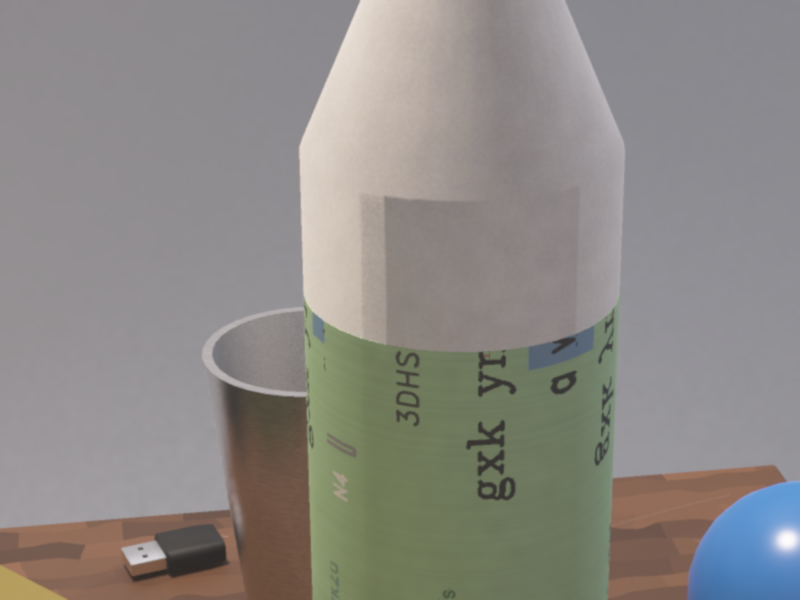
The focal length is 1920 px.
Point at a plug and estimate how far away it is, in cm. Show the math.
Position in the image: (177, 551)
Endpoints: (124, 562), (223, 540)
Size in pixels = √((223 - 124)² + (562 - 540)²) = 101 px
True size ≈ 3.3 cm
Distance = focal length · true size / size in pixels = 1920 · 3.3 / 101 = 62.7 cm
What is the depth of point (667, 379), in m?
2.245
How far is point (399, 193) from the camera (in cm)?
41.8
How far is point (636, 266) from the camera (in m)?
2.568
